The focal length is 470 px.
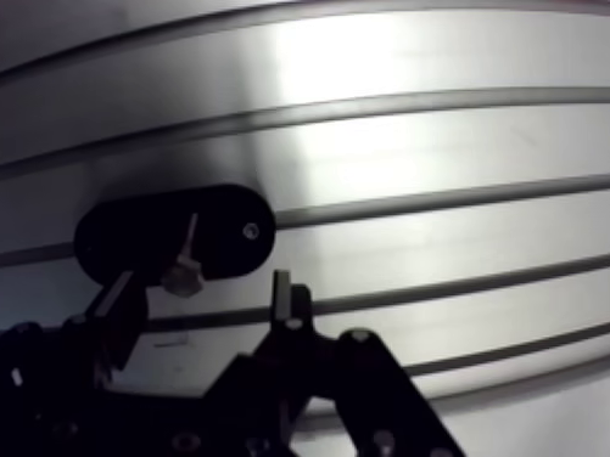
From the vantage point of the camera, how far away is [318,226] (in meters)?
0.229

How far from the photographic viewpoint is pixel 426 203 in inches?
9.15

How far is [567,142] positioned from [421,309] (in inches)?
4.81

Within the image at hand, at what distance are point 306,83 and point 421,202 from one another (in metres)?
0.083

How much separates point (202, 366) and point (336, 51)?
0.181m

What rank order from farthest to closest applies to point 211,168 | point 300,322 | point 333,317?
point 333,317 → point 211,168 → point 300,322

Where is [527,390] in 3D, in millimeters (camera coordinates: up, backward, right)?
(-102, -258, 142)

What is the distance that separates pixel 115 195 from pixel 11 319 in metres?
0.112

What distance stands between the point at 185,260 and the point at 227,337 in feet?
0.257

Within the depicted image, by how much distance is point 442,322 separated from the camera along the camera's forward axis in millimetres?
248

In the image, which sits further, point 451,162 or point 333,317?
point 333,317

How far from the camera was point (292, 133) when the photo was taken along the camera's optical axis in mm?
215

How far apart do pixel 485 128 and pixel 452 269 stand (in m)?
0.076

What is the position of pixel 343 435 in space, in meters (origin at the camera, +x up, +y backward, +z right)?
(-0.121, -0.254, 0.023)

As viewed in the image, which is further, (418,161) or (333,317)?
(333,317)

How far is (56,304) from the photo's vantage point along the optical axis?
238 mm

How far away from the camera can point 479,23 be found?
201mm

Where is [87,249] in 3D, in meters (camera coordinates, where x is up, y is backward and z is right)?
(-0.010, -0.219, -0.110)

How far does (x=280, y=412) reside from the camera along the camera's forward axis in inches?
3.88

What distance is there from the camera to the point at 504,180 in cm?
22.4

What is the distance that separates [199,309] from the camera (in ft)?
0.786

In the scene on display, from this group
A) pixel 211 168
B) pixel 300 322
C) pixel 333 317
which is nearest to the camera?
pixel 300 322
